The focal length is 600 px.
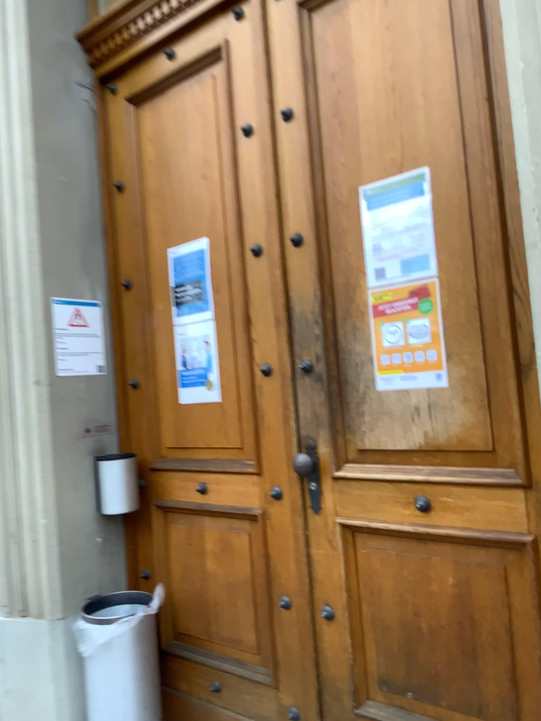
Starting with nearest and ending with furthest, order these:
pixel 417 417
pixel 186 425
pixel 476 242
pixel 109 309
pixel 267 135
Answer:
pixel 476 242
pixel 417 417
pixel 267 135
pixel 186 425
pixel 109 309

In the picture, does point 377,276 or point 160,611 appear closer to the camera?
point 377,276

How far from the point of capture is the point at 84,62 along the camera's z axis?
8.13 feet

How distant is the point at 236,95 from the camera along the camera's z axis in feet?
6.75

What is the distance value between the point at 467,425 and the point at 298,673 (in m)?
0.98

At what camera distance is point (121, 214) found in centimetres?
245

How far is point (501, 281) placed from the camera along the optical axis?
4.94ft

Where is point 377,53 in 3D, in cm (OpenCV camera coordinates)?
(32, -88, 175)

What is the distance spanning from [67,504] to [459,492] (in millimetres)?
1419

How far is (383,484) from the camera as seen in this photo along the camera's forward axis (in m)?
1.72

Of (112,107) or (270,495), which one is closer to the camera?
(270,495)

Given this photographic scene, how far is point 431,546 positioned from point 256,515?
0.62 meters

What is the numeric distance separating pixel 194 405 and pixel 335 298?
0.72m

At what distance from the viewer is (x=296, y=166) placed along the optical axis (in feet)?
6.17

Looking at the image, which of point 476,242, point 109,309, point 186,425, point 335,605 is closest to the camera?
point 476,242

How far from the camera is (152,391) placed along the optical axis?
2365mm

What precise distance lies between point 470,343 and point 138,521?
153cm

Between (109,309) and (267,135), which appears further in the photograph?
(109,309)

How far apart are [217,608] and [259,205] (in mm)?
1438

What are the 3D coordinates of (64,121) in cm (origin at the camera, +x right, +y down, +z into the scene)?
(-81, -92, 236)

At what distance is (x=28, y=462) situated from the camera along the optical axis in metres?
2.21

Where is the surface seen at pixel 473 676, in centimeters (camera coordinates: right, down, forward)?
(54, 85, 157)

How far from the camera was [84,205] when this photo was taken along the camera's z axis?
241 cm
